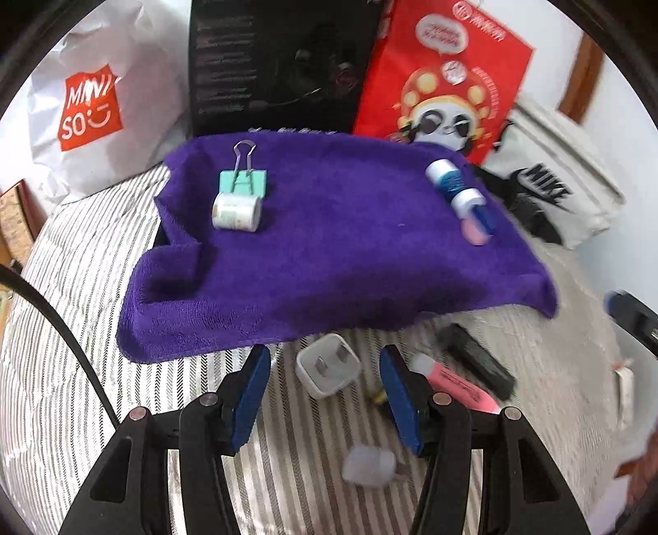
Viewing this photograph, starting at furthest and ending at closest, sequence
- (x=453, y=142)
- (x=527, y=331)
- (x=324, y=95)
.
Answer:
(x=453, y=142) → (x=324, y=95) → (x=527, y=331)

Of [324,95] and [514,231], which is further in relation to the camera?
[324,95]

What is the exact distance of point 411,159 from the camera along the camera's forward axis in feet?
0.895

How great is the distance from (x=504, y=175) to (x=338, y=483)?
465 millimetres

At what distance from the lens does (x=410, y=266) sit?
0.196 m

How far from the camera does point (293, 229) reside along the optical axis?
0.197 m

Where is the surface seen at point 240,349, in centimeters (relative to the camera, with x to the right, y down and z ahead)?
(-5.1, 3.8, 14.3)

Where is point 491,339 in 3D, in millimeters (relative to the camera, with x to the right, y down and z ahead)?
(139, 45, 174)

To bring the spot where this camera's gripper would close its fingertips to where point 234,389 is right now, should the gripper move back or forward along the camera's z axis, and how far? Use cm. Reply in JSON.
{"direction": "back", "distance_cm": 4.8}

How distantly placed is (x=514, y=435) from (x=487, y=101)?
39.4cm

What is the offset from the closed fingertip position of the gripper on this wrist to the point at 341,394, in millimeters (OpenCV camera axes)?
(10, 29, 8)

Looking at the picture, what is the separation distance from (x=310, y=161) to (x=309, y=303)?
7.50 inches

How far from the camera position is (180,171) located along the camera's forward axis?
0.577 feet

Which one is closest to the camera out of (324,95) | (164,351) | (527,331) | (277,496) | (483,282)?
(277,496)

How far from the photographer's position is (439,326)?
0.173 metres

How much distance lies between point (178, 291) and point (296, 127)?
24.7 cm

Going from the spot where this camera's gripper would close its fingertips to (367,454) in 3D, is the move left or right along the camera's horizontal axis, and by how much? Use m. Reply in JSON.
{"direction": "right", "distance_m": 0.021}

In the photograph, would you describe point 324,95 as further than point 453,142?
No

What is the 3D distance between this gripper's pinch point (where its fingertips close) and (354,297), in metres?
0.033

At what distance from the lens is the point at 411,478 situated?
0.111m

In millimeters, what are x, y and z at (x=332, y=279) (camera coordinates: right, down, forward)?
(6, -4, 177)

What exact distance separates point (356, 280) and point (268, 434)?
0.117m

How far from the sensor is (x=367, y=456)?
10.3cm

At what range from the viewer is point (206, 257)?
166 millimetres

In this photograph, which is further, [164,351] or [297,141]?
[297,141]

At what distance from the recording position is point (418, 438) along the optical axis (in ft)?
0.208

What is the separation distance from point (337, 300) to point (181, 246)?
10.3 cm
